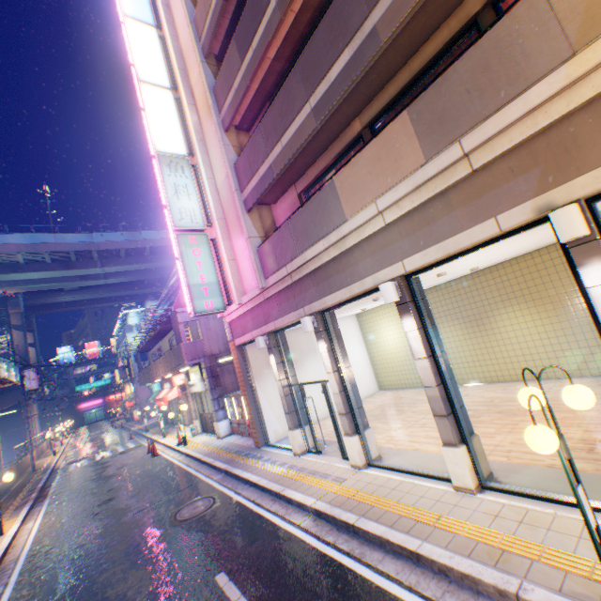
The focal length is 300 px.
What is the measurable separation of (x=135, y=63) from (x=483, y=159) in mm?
15266

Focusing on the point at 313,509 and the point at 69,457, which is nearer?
the point at 313,509

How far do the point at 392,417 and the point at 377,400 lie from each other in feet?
10.5

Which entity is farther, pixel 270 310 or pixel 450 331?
pixel 450 331

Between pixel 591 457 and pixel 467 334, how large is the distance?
7238 mm

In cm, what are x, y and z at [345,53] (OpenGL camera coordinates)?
(91, 507, -616)

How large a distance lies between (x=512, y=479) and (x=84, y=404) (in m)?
93.7

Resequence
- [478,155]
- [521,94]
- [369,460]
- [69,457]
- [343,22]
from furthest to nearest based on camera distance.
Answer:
1. [69,457]
2. [369,460]
3. [343,22]
4. [478,155]
5. [521,94]

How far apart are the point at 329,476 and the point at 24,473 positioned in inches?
1110

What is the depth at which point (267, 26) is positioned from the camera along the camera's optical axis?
8.00 metres

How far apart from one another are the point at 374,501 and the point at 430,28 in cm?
951

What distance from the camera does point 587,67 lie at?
11.5ft

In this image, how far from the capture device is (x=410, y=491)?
20.1 ft

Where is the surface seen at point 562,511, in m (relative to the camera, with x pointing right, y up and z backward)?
(3.92, -3.16, -4.50)

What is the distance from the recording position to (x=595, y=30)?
11.2 feet

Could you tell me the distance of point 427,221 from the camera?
5480mm

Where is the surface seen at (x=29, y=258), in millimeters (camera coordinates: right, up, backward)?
(-36147, 5576, -40094)

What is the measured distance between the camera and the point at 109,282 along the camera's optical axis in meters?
51.4

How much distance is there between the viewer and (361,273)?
688cm

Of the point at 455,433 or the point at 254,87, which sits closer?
the point at 455,433

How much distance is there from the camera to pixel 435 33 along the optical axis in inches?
237

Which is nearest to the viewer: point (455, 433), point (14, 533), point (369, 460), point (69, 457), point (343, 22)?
point (455, 433)

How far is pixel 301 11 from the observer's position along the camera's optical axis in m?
8.02
